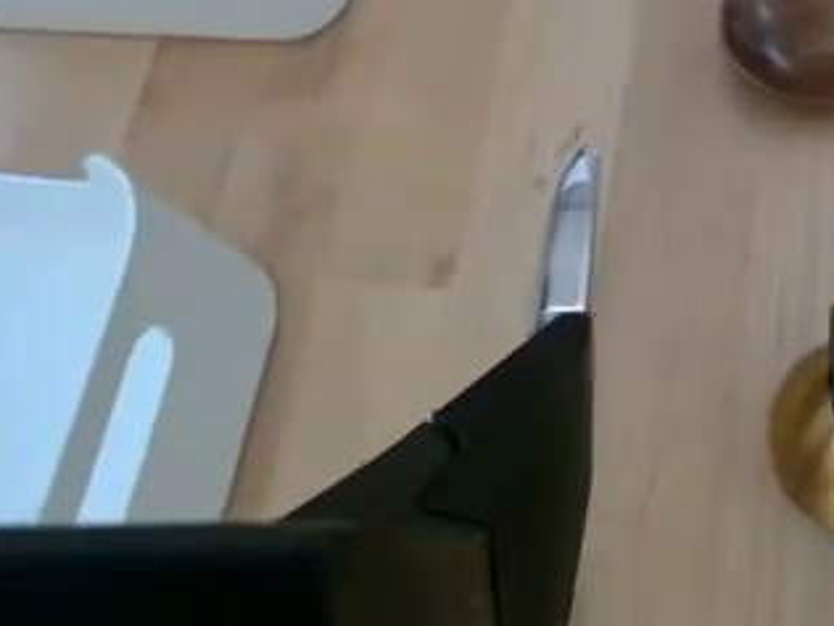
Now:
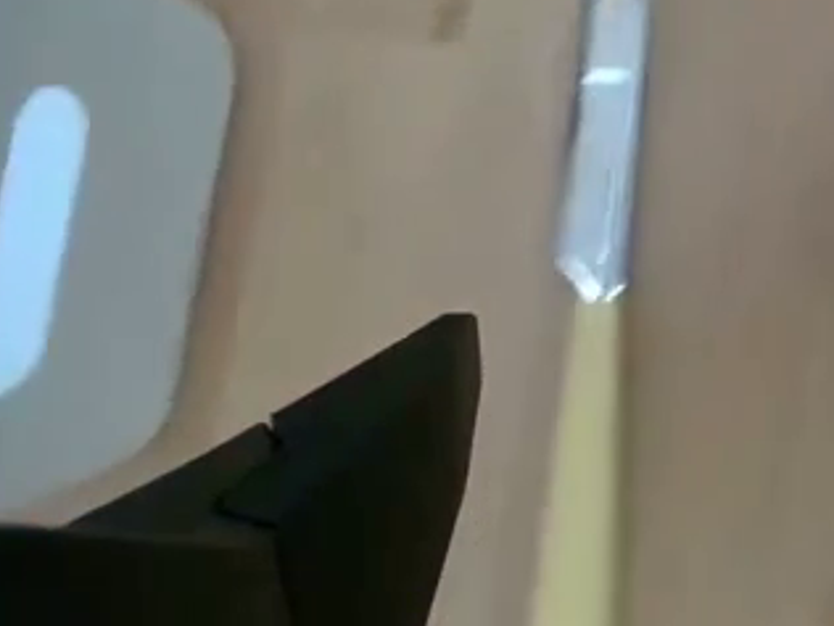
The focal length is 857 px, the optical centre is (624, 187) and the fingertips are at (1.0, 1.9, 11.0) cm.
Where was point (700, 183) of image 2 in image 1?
[631, 392]
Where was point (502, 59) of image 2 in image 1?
[480, 301]
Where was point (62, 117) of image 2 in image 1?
[158, 347]
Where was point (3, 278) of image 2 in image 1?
[108, 463]
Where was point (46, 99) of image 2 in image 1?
[150, 335]
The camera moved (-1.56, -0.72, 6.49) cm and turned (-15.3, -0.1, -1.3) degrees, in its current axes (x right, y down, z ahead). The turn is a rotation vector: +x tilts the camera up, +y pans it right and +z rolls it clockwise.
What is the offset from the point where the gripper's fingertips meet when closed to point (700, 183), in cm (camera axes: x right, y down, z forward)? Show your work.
In image 1: (631, 392)
Lens distortion: small
Corrected for the turn = (631, 392) rotated by (15.3, 0.1, 1.3) degrees = (630, 159)
Shift in x = 630 - 700 = -70 px
Pixels from centre = 630 - 624 = 6 px
Depth = (focal length * move right - pixels from centre * move ahead) / shift = (857 * (-1.56) - 6 * 6.49) / (-70) = (-1336.92 - 38.94) / (-70) = -1375.86 / (-70) = 19.7 cm
Right of the camera = (x - centre x) * depth / focal length = (700 - 624) * 19.7 / 857 = 1.7 cm
Down from the camera = (y - centre y) * depth / focal length = (183 - 187) * 19.7 / 857 = -0.1 cm
Offset = (right, down, depth) - fingertips = (1.7, -0.1, 19.7) - (1.0, 1.9, 11.0) = (0.7, -2.0, 8.7) cm
Between the fingers? no
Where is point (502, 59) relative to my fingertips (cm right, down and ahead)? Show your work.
In image 1: (480, 301)
Lens distortion: small
Corrected for the turn = (480, 301) rotated by (15.3, 0.1, 1.3) degrees = (481, 67)
Shift in x = 481 - 502 = -21 px
Pixels from centre = 481 - 624 = -143 px
Depth = (focal length * move right - pixels from centre * move ahead) / shift = (857 * (-1.56) - (-143) * 6.49) / (-21) = (-1336.92 - (-928.07)) / (-21) = -408.85 / (-21) = 19.5 cm
Right of the camera = (x - centre x) * depth / focal length = (502 - 624) * 19.5 / 857 = -2.8 cm
Down from the camera = (y - centre y) * depth / focal length = (59 - 187) * 19.5 / 857 = -2.9 cm
Offset = (right, down, depth) - fingertips = (-2.8, -2.9, 19.5) - (1.0, 1.9, 11.0) = (-3.8, -4.8, 8.5) cm
Between the fingers? no
